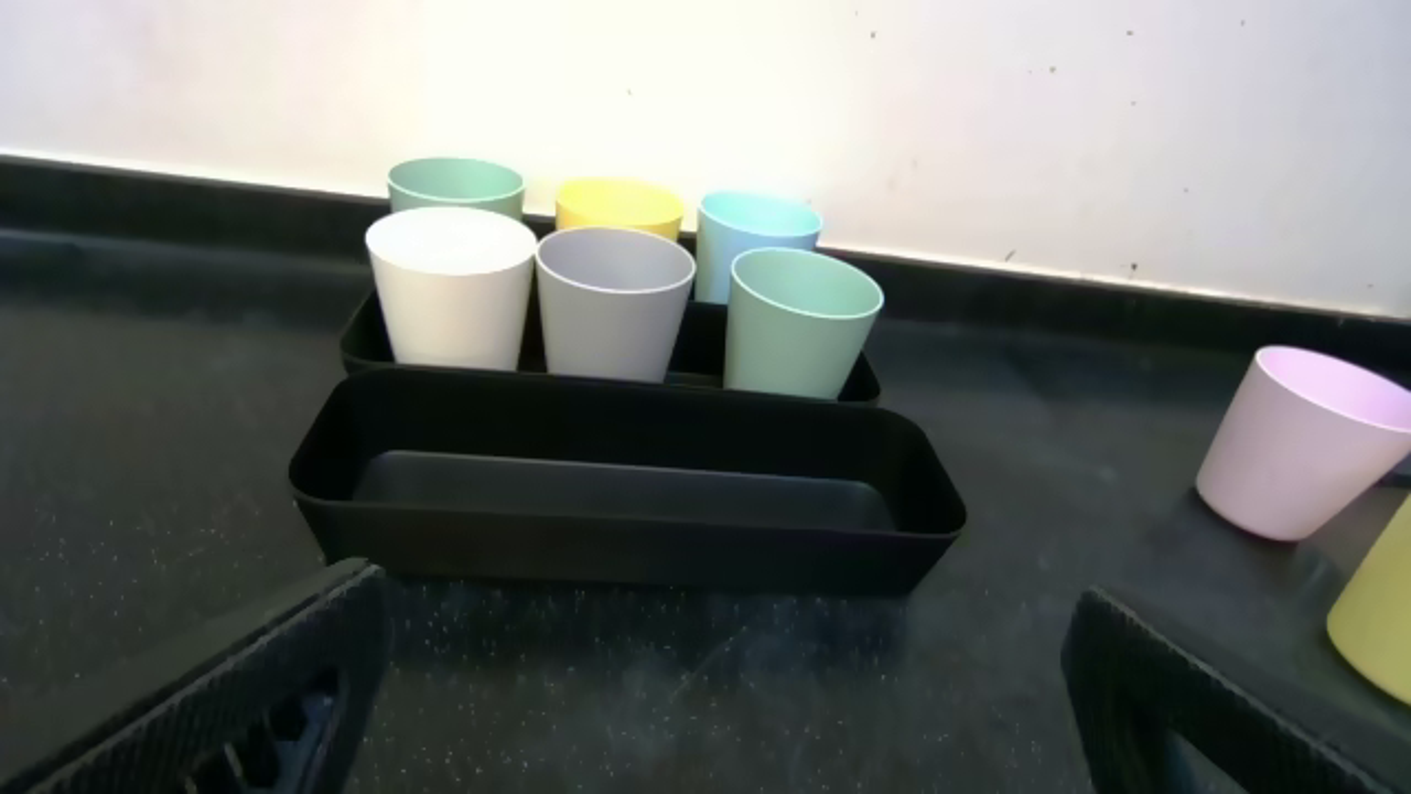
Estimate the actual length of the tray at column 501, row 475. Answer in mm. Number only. 276
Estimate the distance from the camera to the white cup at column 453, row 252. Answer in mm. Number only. 366
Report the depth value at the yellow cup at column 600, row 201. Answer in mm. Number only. 460
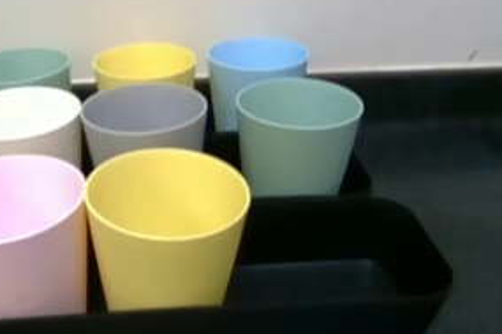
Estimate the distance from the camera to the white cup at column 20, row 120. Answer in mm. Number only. 379
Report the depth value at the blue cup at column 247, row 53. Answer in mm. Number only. 481
